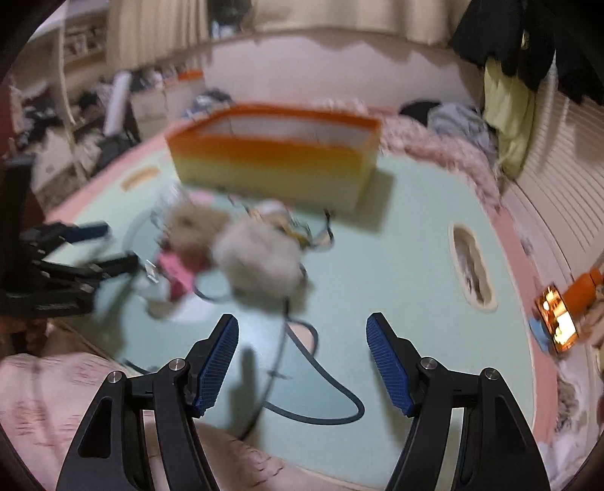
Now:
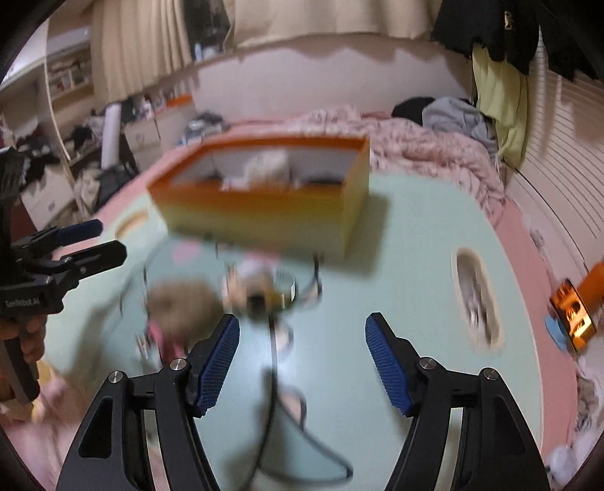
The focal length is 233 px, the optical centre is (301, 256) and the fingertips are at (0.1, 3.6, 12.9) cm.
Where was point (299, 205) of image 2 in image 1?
[316, 162]
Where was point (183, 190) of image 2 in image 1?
[206, 141]
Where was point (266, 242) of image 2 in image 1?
[279, 197]
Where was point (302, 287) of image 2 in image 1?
[315, 235]
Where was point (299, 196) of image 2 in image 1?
[318, 153]
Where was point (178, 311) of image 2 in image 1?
[196, 237]
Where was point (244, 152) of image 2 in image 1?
[262, 119]
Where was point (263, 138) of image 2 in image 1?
[283, 107]
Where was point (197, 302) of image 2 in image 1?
[216, 232]
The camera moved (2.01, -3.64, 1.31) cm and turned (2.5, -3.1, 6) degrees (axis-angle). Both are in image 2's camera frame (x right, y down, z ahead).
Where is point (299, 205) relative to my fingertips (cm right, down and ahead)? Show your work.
Match in image 1: (316, 162)
Lens distortion: too large to triangulate
Estimated depth ≈ 17.1 cm
Right of the camera = (x - centre x) × depth / focal length = (299 - 301) × 17.1 / 233 = -0.1 cm
Down from the camera = (y - centre y) × depth / focal length = (205 - 256) × 17.1 / 233 = -3.7 cm
From the fingertips = (right, down, depth) - fingertips = (-0.1, -3.7, 17.1) - (0.1, 3.6, 12.9) = (-0.2, -7.3, 4.2) cm
Between the fingers? no
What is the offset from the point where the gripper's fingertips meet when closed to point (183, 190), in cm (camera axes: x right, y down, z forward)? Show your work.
Match in image 1: (206, 141)
Lens distortion: large, but it has little effect on this depth
With the camera's turn undone = (206, 141) rotated by (-2.5, 3.1, -6) degrees = (212, 165)
Disparity in x = 212 - 183 = 29 px
Pixels from centre = 212 - 301 = -89 px
Depth = (focal length × move right - pixels from centre × move ahead) / disparity = (233 × 2.01 - (-89) × 1.31) / 29 = (468.33 - (-116.59)) / 29 = 584.92 / 29 = 20.2 cm
Right of the camera ≈ -11.7 cm
Down from the camera ≈ -6.4 cm
From the fingertips = (right, down, depth) - fingertips = (-11.7, -6.4, 20.2) - (0.1, 3.6, 12.9) = (-11.8, -10.0, 7.3) cm
Between the fingers? no
